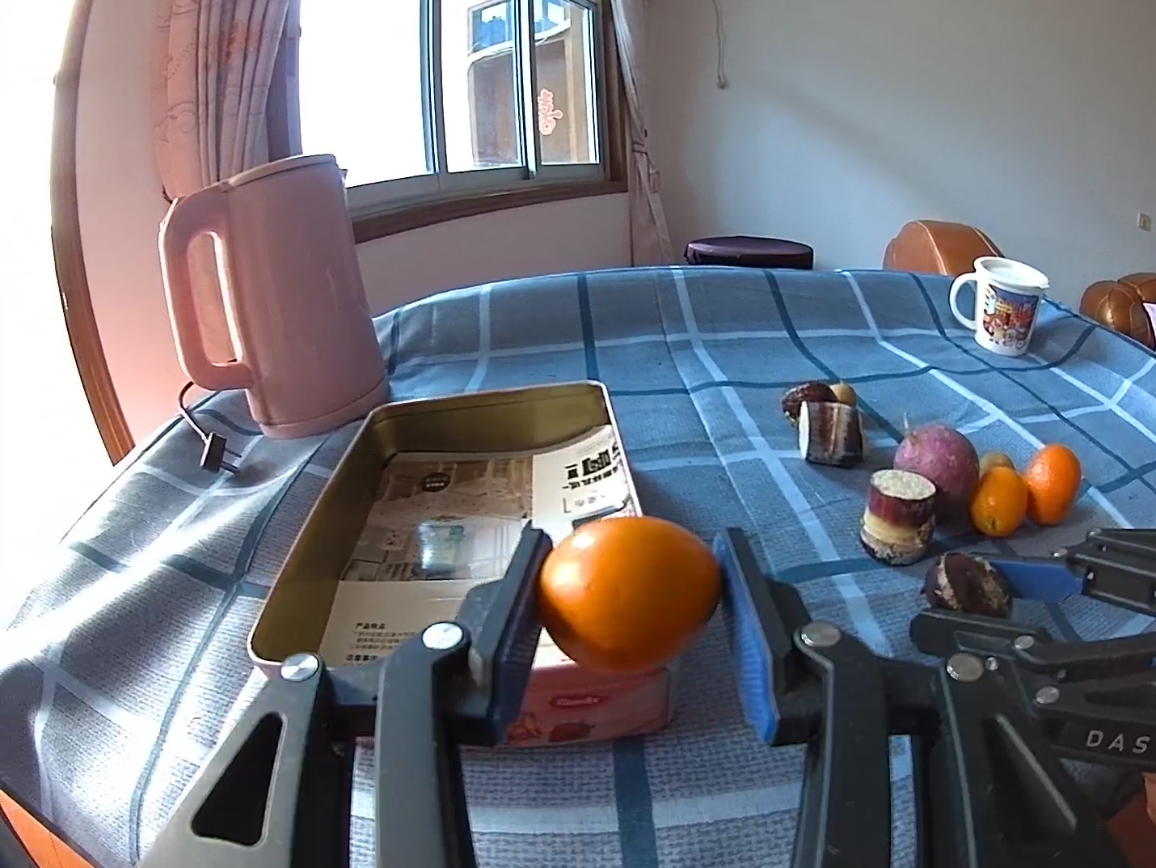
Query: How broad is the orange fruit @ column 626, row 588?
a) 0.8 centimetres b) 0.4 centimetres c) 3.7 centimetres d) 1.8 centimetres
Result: c
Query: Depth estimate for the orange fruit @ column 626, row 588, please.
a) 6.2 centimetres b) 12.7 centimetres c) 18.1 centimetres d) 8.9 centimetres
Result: d
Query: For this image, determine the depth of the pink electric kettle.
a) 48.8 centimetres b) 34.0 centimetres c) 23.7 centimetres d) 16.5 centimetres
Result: b
